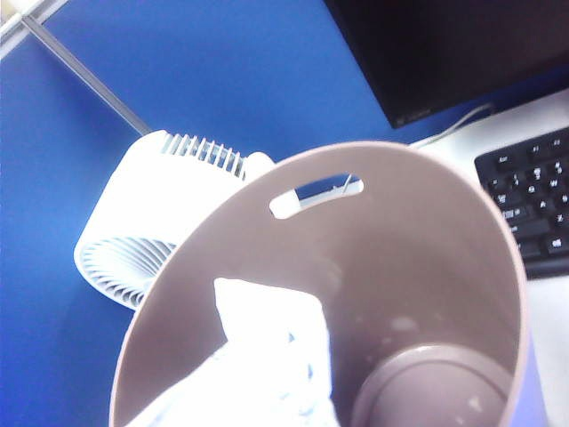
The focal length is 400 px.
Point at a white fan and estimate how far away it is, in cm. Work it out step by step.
Location: (171, 180)
Opposite edges: (84, 278), (214, 142)
Size in the image = sqrt((214 - 84)^2 + (278 - 142)^2) = 188 px
Actual size ≈ 19.4 cm
Depth = focal length * actual size / size in the image = 400 * 19.4 / 188 = 41.3 cm
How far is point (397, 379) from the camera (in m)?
0.332
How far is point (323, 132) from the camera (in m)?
0.580
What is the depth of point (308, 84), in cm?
52.4
